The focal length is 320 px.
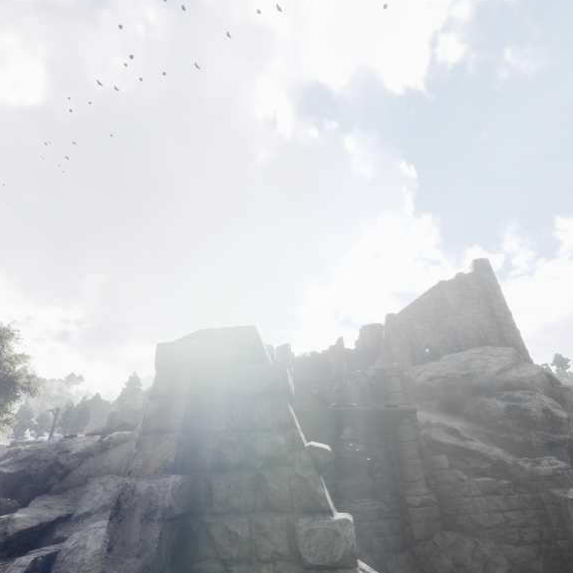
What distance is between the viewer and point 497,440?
52.2 ft

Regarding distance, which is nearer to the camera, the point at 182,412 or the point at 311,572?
the point at 311,572

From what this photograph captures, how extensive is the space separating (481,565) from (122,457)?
20.9 m

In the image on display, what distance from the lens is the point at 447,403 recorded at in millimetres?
18982

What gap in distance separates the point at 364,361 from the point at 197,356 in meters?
29.4

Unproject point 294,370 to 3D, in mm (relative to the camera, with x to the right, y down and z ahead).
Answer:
(793, 8712, 31799)

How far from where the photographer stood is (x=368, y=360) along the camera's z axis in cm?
3202

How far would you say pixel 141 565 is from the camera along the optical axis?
309 centimetres

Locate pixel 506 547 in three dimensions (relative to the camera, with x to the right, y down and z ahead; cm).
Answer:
(734, 881, 1034)

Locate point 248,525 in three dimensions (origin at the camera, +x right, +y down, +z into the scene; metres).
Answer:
(-0.47, 2.96, 3.81)

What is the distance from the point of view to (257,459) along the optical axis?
4159mm

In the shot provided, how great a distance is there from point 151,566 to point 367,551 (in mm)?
11089

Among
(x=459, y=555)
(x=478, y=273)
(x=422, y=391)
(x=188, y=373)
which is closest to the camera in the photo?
(x=188, y=373)

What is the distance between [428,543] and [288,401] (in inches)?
383

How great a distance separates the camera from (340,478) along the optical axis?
14.2 m

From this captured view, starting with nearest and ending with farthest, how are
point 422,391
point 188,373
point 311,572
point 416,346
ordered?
1. point 311,572
2. point 188,373
3. point 422,391
4. point 416,346

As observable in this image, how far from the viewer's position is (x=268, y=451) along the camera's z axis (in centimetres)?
419

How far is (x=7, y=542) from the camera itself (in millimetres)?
14598

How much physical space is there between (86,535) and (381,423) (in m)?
12.2

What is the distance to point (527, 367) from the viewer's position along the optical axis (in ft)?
65.3

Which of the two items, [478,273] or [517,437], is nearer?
[517,437]

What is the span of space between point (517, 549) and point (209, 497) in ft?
40.2

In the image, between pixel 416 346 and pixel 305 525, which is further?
pixel 416 346
